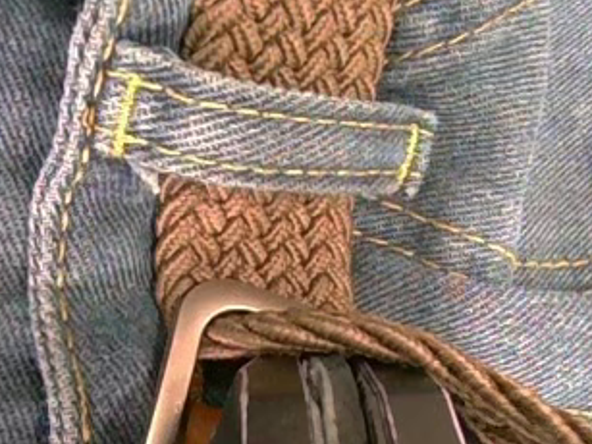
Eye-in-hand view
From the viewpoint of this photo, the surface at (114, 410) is 89 mm away.
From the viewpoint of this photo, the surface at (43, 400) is 88 mm away.
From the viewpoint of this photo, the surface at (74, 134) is 91 mm away.
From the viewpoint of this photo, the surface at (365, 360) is 85 mm away.
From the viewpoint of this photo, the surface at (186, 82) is 94 mm away.
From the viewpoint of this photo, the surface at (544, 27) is 120 mm away.
